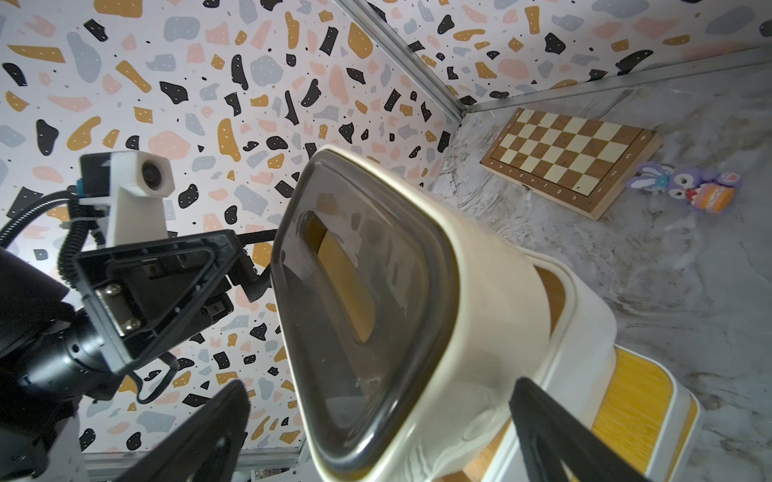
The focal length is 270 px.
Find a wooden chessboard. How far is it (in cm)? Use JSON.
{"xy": [572, 158], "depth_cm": 41.6}
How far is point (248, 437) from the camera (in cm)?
71.1
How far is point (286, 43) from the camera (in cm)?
54.6
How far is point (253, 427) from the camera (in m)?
0.71
